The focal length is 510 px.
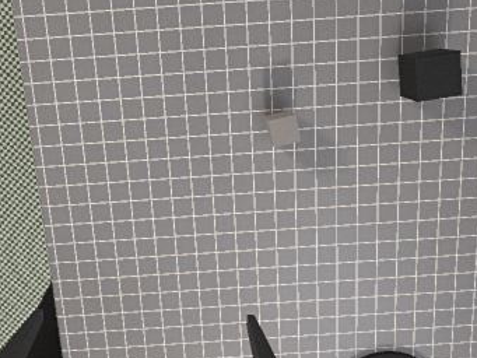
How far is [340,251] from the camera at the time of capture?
444 millimetres

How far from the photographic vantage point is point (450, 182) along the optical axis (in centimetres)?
43.5

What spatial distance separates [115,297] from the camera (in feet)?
1.438

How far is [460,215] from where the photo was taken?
1.459ft

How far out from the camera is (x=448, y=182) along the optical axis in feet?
1.426

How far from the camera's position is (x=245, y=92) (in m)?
0.396

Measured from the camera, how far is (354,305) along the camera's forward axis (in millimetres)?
461

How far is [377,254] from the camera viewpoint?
17.66 inches
